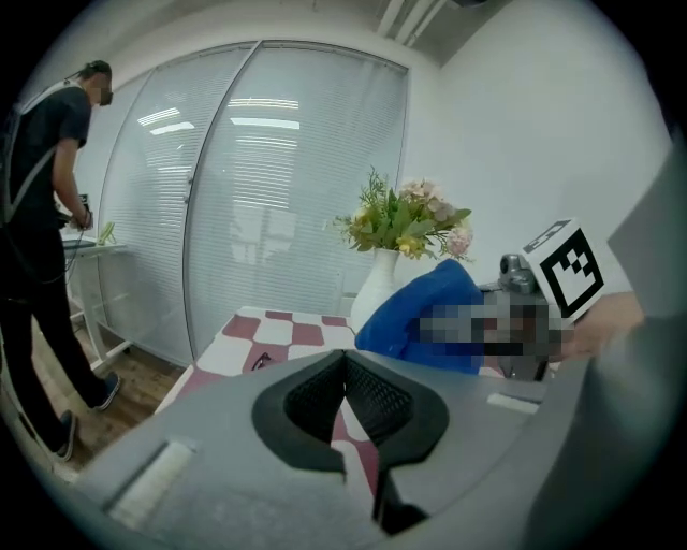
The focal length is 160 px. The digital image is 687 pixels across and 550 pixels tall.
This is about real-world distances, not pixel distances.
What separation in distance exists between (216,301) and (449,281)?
0.959 m

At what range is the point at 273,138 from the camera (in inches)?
24.09

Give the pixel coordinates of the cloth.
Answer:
(425, 313)

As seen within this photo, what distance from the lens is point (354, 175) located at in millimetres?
715

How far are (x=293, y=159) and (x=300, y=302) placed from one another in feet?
2.284

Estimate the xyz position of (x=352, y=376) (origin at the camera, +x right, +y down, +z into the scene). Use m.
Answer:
(0.006, 0.066, 0.092)

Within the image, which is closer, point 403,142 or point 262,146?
point 262,146

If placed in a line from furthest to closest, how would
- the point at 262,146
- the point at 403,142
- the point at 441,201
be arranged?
the point at 403,142 → the point at 262,146 → the point at 441,201

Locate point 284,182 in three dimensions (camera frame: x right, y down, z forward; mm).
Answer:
(-266, -423, 669)

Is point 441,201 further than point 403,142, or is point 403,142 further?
point 403,142

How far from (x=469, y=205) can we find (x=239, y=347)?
900 millimetres

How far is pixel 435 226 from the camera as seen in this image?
0.251 meters

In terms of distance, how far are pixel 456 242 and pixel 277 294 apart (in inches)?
29.73

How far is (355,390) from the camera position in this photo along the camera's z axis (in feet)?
0.290

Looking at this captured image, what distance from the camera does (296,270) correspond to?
0.757 metres

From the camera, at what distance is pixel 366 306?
12.75 inches

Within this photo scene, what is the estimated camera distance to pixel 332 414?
8.4cm

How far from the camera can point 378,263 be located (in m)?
0.324
